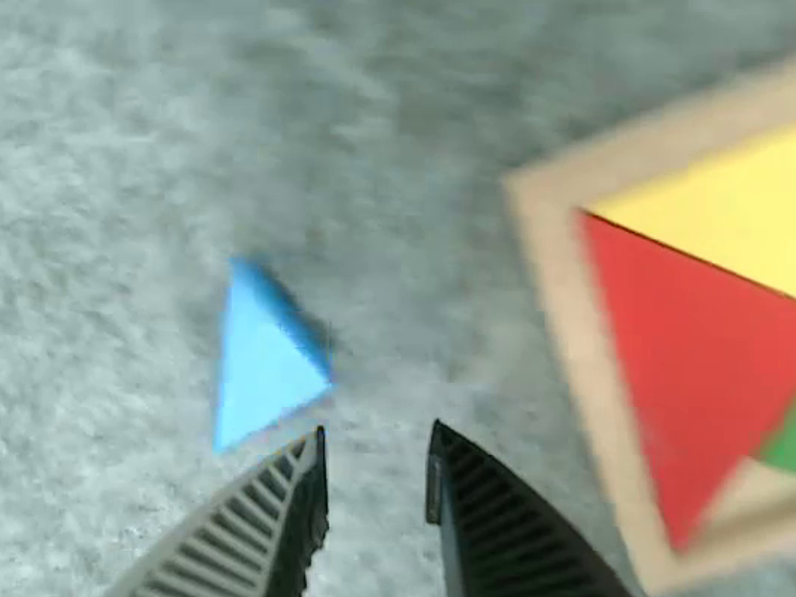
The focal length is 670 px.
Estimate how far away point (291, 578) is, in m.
0.100
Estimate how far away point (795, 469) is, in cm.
16.6
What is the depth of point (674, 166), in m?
0.132
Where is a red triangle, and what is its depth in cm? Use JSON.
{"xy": [686, 359], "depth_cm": 15.0}
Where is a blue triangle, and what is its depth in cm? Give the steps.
Location: (262, 355)
Edge pixels: (220, 353), (331, 359)
Apparent span = sqrt((331 - 220)**2 + (359 - 353)**2) = 111 px
Physical span ~ 2.5 cm
Distance = focal length * physical span / apparent span = 670 * 2.5 / 111 = 15.1 cm
